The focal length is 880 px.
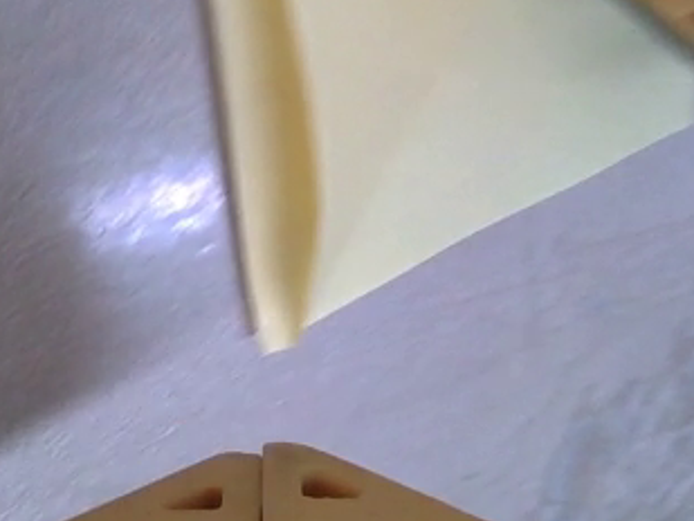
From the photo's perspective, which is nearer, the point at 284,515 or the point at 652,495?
the point at 284,515

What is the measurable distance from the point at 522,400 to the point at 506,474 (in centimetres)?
1.6

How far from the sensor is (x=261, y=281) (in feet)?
0.377

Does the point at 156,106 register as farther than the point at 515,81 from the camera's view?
No

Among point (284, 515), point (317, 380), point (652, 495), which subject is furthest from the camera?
point (652, 495)

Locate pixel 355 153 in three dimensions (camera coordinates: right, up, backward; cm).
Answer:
(0.1, 1.4, -11.7)

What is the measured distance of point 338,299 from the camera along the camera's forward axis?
0.413 ft

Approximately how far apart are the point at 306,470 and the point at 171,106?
0.041 metres

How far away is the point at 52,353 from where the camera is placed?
0.099m

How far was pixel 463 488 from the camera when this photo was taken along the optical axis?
16.8 cm

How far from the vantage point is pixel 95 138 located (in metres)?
0.092

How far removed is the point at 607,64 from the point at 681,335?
0.256 feet

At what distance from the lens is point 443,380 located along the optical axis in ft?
0.493

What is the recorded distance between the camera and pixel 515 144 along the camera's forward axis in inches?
5.42

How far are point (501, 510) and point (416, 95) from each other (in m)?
0.095

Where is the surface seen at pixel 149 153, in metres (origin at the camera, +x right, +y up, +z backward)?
(-0.022, 0.012, -0.097)

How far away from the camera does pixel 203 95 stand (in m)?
0.098

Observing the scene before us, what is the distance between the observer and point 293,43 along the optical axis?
0.103 metres

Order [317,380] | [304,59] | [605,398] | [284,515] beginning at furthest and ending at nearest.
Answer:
[605,398], [317,380], [304,59], [284,515]

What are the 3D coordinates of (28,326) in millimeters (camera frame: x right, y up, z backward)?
(-36, -7, -96)

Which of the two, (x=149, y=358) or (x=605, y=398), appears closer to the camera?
(x=149, y=358)

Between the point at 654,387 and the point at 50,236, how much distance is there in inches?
5.84

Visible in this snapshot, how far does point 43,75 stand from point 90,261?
0.023 meters
